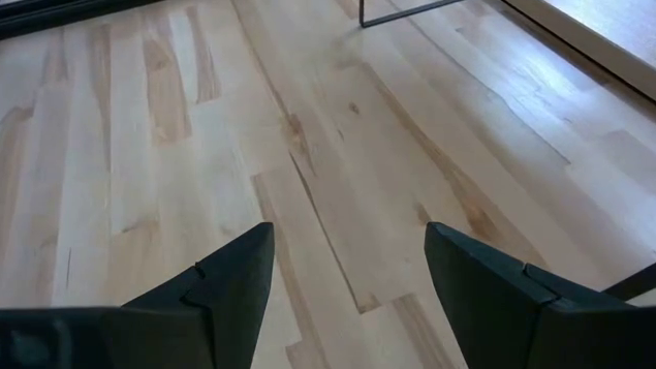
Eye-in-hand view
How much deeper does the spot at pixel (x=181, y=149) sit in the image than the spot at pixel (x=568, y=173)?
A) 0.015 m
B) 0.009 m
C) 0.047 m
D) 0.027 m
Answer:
C)
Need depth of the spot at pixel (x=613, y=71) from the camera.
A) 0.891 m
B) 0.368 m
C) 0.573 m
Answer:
B)
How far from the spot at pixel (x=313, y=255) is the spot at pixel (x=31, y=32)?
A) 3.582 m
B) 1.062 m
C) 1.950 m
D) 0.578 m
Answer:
D)
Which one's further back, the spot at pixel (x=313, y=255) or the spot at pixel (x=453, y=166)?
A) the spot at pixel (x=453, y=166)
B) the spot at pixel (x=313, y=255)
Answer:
A)
